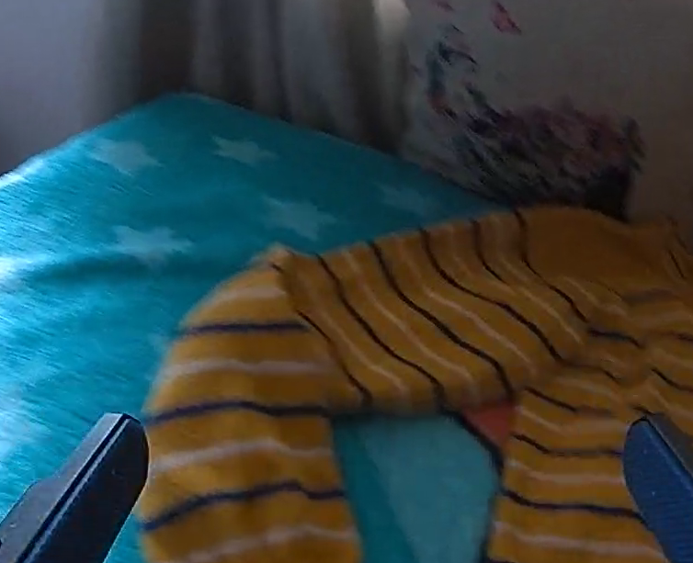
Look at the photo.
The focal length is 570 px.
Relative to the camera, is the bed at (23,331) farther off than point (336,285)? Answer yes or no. No
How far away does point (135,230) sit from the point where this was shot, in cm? 37.3
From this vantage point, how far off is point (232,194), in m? 0.433
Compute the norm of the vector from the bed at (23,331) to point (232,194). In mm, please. 203
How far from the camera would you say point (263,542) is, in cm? 19.4
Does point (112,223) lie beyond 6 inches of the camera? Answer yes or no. Yes
